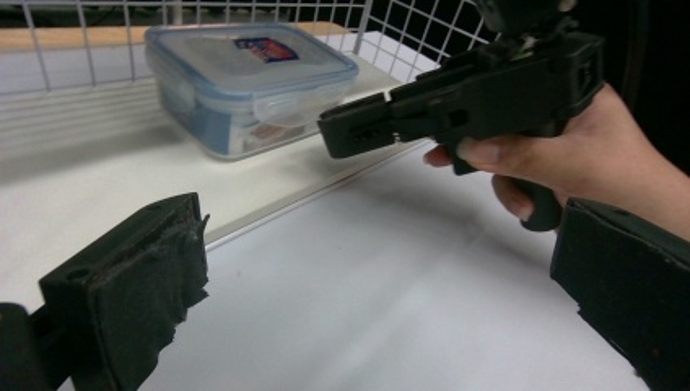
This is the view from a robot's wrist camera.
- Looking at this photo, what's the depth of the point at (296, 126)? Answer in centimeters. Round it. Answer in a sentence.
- The z-distance from the camera to the point at (296, 126) is 24 cm.
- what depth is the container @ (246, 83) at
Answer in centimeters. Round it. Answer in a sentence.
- Measured from the camera, the container @ (246, 83) is 20 cm away.
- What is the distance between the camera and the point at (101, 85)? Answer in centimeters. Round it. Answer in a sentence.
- The range from the camera to the point at (101, 85) is 25 cm.
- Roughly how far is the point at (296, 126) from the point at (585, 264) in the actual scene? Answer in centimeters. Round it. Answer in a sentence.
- Measured point to point, the point at (296, 126) and the point at (585, 264) are 19 cm apart.
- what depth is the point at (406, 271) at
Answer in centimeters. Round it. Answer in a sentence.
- Judging by eye, the point at (406, 271) is 21 cm from the camera.
